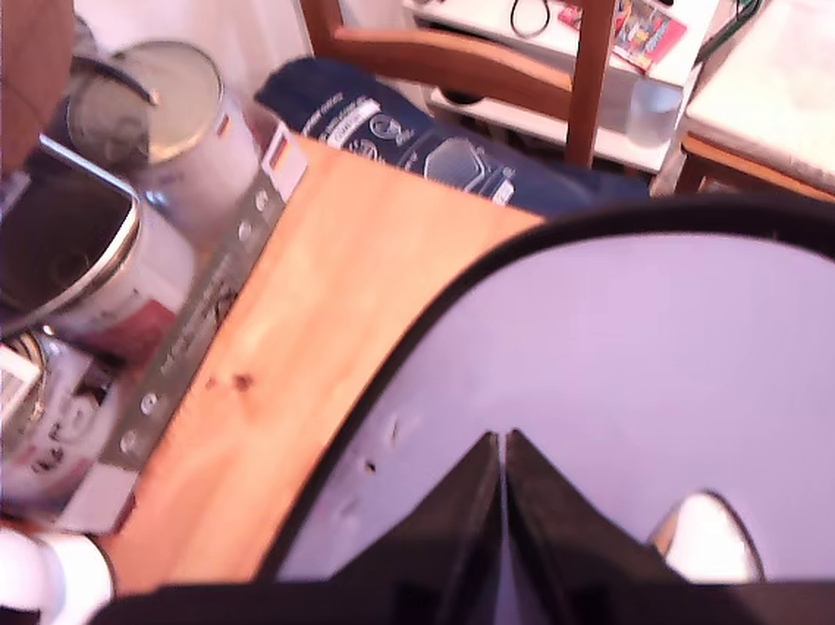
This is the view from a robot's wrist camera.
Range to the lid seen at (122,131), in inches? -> 16.0
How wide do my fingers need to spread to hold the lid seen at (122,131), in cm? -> 9.6
